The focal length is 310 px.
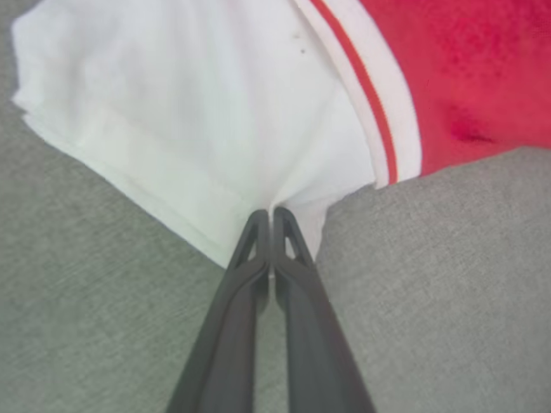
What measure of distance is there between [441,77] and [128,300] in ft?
0.483

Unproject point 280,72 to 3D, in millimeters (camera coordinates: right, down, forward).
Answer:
(2, -50, 114)

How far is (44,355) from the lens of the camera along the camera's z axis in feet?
0.369

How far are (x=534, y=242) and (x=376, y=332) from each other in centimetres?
9.4

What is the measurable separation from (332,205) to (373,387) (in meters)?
0.087

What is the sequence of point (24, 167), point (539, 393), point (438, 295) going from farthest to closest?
point (539, 393) → point (438, 295) → point (24, 167)

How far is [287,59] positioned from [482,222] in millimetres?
113

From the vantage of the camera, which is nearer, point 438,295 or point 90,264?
point 90,264

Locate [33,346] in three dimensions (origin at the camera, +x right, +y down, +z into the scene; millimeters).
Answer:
(-86, 50, 112)

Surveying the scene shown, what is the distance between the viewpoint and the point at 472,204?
0.136 m

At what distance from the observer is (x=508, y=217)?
14.1 centimetres

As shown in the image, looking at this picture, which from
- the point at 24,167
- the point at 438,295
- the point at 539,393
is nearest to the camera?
the point at 24,167

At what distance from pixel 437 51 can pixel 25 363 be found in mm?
194

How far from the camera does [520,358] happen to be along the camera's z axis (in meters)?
0.161

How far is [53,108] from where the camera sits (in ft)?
0.349

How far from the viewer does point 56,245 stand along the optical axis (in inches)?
4.32

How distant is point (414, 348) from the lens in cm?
14.1

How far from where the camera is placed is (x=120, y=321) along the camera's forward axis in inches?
4.55

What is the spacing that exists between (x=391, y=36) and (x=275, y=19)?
0.146 feet

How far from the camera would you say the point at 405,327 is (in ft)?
0.454

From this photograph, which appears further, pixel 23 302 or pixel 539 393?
pixel 539 393

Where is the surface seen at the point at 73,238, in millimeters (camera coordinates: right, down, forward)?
(-70, 11, 110)

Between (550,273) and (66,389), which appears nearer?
(66,389)
